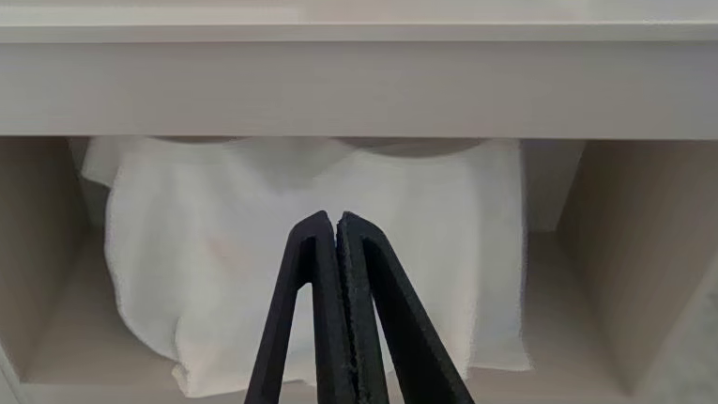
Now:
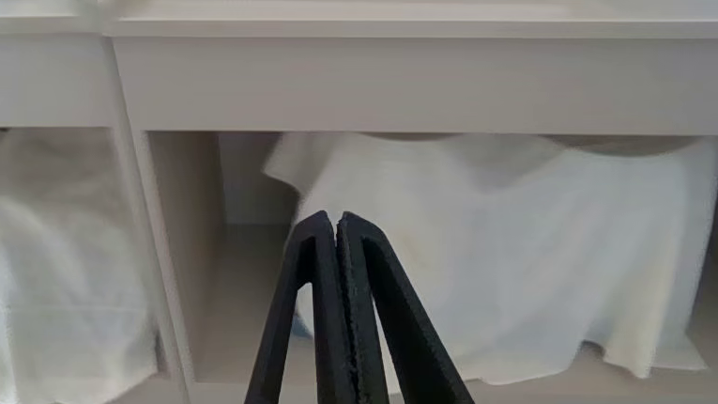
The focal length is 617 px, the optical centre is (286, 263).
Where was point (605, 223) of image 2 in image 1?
[404, 224]
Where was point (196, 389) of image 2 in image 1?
[24, 390]
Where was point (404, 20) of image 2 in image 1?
[103, 25]
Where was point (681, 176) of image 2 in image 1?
[468, 177]
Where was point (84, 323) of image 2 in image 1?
out of view
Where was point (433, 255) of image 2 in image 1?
[241, 256]
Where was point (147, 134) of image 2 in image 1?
out of view
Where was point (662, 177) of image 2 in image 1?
[450, 178]
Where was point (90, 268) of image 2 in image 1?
out of view
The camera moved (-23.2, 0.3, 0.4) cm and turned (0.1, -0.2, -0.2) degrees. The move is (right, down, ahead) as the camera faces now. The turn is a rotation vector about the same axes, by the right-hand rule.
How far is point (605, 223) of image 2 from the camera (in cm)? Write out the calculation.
Match in image 1: (404, 224)
Lens distortion: small
Without the rotation = (404, 224) rotated by (-0.1, 0.2, 0.2) degrees = (406, 225)
Shift in x = 406 - 605 = -199 px
Pixels from centre = 406 - 286 = 120 px
Depth = (focal length * move right - pixels from centre * move ahead) / shift = (617 * (-23.2) - 120 * 0.4) / (-199) = (-14314.4 - 48) / (-199) = -14362.4 / (-199) = 72.2 cm
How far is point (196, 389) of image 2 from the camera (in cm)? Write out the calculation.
Match in image 1: (24, 390)
Lens distortion: small
Without the rotation = (24, 390) rotated by (-0.1, 0.2, 0.2) degrees = (26, 390)
Shift in x = 26 - 196 = -170 px
Pixels from centre = 26 - 286 = -260 px
Depth = (focal length * move right - pixels from centre * move ahead) / shift = (617 * (-23.2) - (-260) * 0.4) / (-170) = (-14314.4 - (-104)) / (-170) = -14210.4 / (-170) = 83.6 cm
